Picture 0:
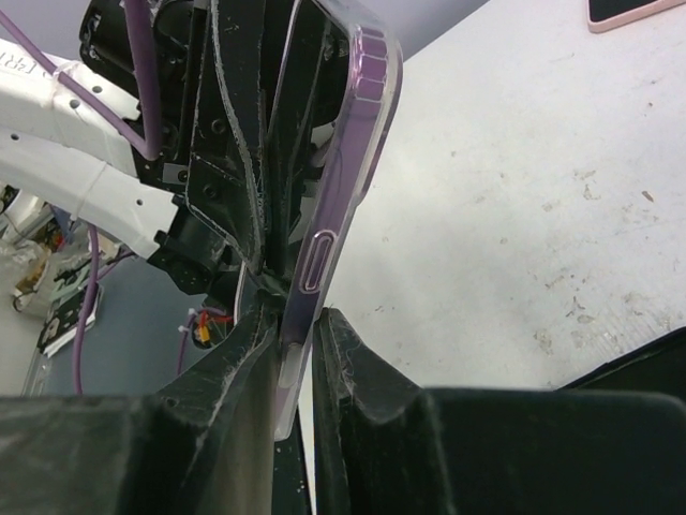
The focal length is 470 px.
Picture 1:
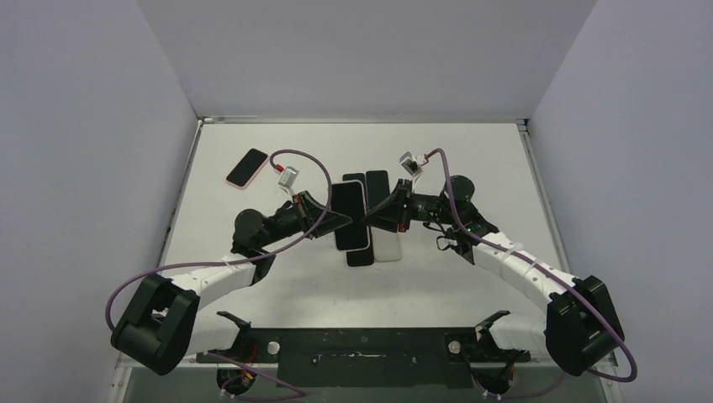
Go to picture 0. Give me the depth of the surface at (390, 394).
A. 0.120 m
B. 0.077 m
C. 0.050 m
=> B. 0.077 m
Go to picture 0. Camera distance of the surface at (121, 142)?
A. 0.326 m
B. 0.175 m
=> A. 0.326 m
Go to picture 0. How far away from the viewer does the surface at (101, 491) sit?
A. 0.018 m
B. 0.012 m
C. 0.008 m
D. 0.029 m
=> D. 0.029 m
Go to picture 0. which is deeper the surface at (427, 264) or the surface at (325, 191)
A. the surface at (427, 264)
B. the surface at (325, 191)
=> A. the surface at (427, 264)
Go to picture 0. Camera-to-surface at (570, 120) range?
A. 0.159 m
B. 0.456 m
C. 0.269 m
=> B. 0.456 m
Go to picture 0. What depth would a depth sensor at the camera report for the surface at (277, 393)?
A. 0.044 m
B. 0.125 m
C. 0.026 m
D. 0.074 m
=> B. 0.125 m
